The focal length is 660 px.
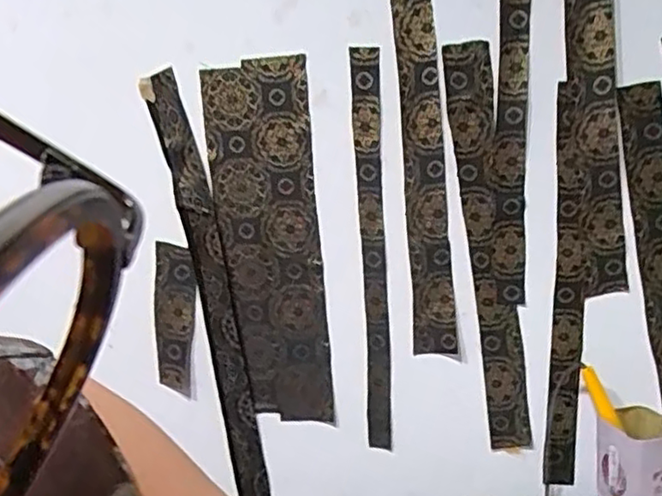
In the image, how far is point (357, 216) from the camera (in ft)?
2.342

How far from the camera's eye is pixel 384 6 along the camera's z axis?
67.4 cm

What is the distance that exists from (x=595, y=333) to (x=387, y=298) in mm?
238

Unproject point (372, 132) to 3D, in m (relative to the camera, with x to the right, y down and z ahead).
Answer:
(0.045, -0.124, 0.698)

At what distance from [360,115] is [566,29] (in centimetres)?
22.8

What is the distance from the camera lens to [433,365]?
28.80 inches

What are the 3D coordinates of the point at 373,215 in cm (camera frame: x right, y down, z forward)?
(4.7, -3.5, 71.3)

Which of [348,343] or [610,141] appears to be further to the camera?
[348,343]

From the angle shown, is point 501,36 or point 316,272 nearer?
point 501,36

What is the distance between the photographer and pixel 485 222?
695mm

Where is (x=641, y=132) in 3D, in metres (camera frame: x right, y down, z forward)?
(0.318, -0.118, 0.655)

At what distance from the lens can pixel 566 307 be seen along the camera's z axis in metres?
0.697

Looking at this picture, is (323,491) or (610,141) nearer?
(610,141)

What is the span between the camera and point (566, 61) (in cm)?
66.3

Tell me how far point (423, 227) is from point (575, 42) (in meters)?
0.246

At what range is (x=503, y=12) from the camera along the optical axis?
2.180 feet

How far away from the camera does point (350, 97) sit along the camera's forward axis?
0.695m

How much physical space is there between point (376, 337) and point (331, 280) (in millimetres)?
83

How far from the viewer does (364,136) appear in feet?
2.293

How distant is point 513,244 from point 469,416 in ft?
0.661

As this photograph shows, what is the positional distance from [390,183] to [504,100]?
0.480ft
